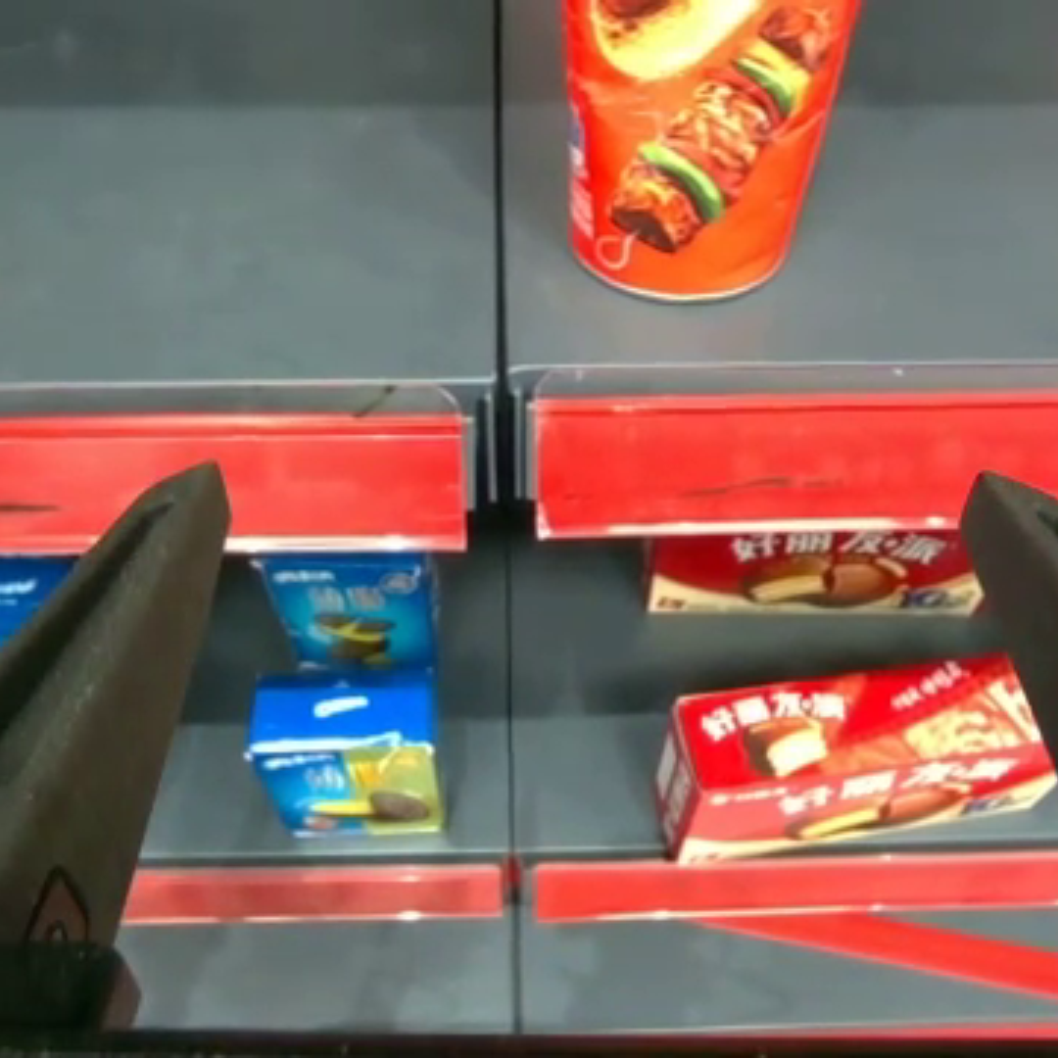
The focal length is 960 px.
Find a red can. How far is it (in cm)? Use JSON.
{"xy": [709, 133], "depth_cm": 26.5}
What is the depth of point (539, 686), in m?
0.662
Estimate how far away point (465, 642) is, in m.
0.680
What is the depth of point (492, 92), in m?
0.352
